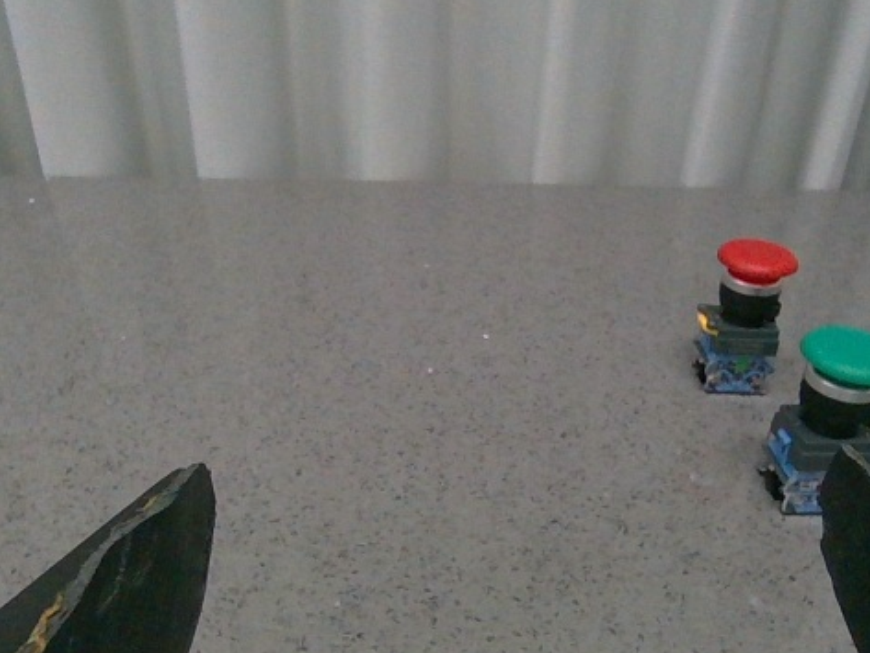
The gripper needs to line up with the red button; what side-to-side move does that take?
146 millimeters to the right

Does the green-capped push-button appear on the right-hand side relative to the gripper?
Yes

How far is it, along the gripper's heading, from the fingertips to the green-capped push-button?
162 millimeters

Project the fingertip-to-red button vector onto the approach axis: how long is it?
243 millimeters

